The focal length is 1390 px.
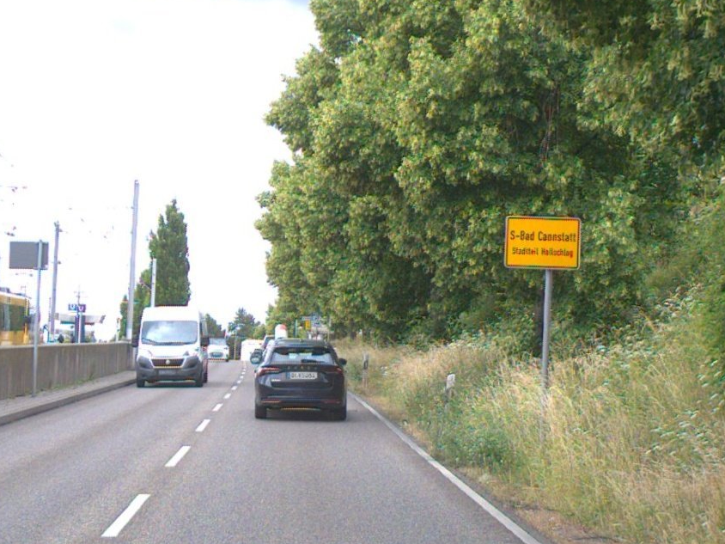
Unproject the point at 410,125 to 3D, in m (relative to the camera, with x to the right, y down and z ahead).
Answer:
(0.78, -2.28, 22.83)

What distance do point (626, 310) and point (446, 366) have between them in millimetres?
3817

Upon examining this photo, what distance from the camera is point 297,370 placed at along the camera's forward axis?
2495cm

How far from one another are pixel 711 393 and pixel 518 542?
7099mm

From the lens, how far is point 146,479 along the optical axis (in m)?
15.0

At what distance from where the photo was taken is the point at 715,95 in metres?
9.35

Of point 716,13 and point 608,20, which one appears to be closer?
point 716,13

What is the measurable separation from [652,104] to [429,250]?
13.9m

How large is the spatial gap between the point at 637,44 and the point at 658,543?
3708 mm

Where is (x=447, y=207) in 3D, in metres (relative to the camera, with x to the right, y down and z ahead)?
(1.38, -1.00, 22.82)

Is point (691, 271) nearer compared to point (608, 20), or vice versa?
point (608, 20)

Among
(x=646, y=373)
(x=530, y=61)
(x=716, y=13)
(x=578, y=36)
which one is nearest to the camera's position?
(x=716, y=13)

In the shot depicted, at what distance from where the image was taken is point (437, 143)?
73.4ft

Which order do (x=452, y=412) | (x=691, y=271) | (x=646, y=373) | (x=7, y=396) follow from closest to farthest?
(x=646, y=373) < (x=452, y=412) < (x=691, y=271) < (x=7, y=396)

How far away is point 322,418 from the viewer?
26135mm

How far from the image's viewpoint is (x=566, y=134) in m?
27.2

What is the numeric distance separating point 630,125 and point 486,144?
41.1 feet

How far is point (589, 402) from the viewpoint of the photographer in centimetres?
1711

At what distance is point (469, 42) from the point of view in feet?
71.0

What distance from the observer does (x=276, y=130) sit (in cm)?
4137

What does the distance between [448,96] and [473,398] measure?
4.58m

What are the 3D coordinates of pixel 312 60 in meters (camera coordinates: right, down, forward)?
(-1.47, -5.90, 40.86)

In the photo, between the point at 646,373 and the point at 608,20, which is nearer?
the point at 608,20
